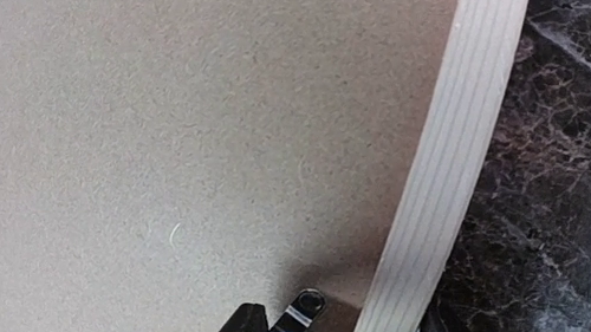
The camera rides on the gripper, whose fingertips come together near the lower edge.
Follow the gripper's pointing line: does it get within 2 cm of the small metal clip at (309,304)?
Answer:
Yes
